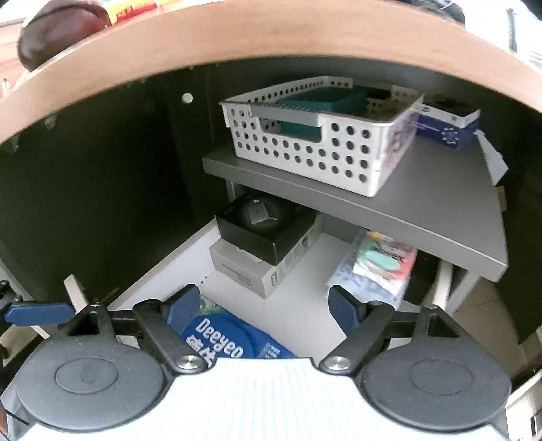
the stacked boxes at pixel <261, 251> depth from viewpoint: 32.4 centimetres
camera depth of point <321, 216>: 40.4 centimetres
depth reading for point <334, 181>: 25.6 centimetres
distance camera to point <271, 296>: 34.5 centimetres
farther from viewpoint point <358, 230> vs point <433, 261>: Point <358, 230>
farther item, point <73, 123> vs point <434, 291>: Point <73, 123>
